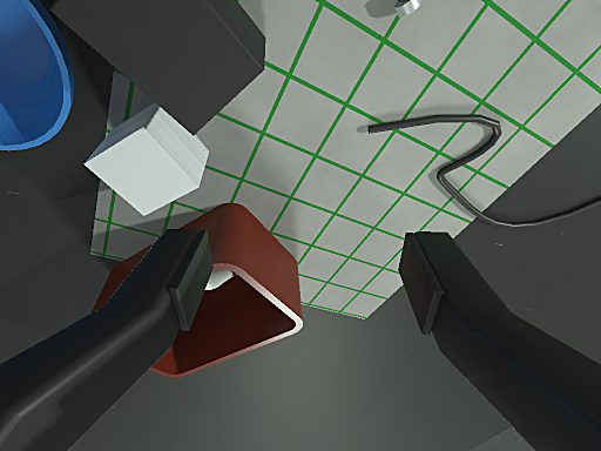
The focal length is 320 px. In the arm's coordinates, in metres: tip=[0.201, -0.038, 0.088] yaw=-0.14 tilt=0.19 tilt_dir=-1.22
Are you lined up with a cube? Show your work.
Cube: pixel (149, 160)
Where the gripper would land: (285, 80)
Error right in the picture: about -0.077 m
Error up in the picture: about -0.026 m
Picture right, in the arm's axes = (cos(yaw), sin(yaw)) = (cos(-0.14), sin(-0.14)) = (0.990, -0.140)
Picture up, in the arm's axes = (-sin(yaw), cos(yaw)) = (0.140, 0.990)
Move = error right * picture right + error up * picture up = -0.077 * (0.990, -0.140) + (-0.026) * (0.140, 0.990) = (-0.080, -0.015) m
Target = tip + move = (0.201, -0.038) + (-0.080, -0.015) = (0.121, -0.053) m
Length of the move = sqrt((-0.080)^2 + (-0.015)^2) = 0.081 m
Lined up (within 0.02 m)? 0.081 >= 0.02, so no
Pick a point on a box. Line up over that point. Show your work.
Box: pixel (174, 49)
Where the gripper would land: (285, 80)
Error right in the picture: about -0.045 m
Error up in the picture: about 0.032 m
Picture right, in the arm's axes = (cos(yaw), sin(yaw)) = (cos(-0.14), sin(-0.14)) = (0.990, -0.140)
Picture up, in the arm's axes = (-sin(yaw), cos(yaw)) = (0.140, 0.990)
Move = error right * picture right + error up * picture up = -0.045 * (0.990, -0.140) + 0.032 * (0.140, 0.990) = (-0.040, 0.038) m
Target = tip + move = (0.201, -0.038) + (-0.040, 0.038) = (0.161, 0.000) m
Length of the move = sqrt((-0.040)^2 + 0.038^2) = 0.055 m
Lined up already (within 0.02 m)? 0.055 >= 0.02, so no
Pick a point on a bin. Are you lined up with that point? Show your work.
Bin: pixel (234, 303)
Where the gripper would land: (285, 80)
Error right in the picture: about -0.059 m
Error up in the picture: about -0.209 m
Picture right, in the arm's axes = (cos(yaw), sin(yaw)) = (cos(-0.14), sin(-0.14)) = (0.990, -0.140)
Picture up, in the arm's axes = (-sin(yaw), cos(yaw)) = (0.140, 0.990)
Move = error right * picture right + error up * picture up = -0.059 * (0.990, -0.140) + (-0.209) * (0.140, 0.990) = (-0.088, -0.199) m
Target = tip + move = (0.201, -0.038) + (-0.088, -0.199) = (0.113, -0.237) m
Length of the move = sqrt((-0.088)^2 + (-0.199)^2) = 0.218 m
Lined up (within 0.02 m)? 0.218 >= 0.02, so no
